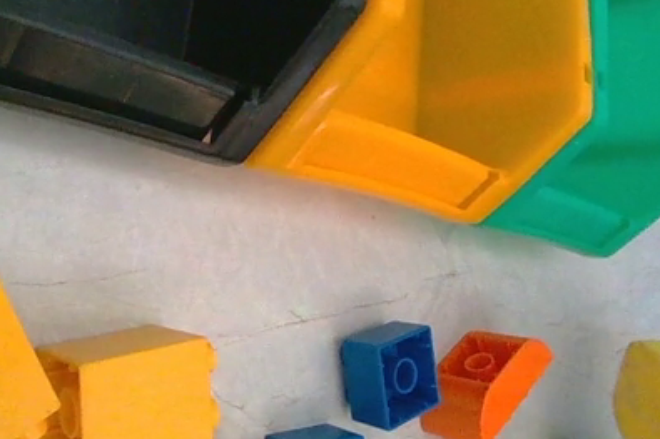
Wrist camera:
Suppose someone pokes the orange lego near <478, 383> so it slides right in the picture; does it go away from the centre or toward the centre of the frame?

Away from the centre

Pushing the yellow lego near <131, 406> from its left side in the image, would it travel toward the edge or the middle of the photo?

The middle

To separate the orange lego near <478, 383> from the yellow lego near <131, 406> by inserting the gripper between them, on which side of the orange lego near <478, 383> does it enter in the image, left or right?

Left

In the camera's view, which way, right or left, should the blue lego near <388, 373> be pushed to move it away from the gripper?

Right

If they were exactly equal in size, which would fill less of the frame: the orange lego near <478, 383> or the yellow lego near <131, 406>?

The orange lego

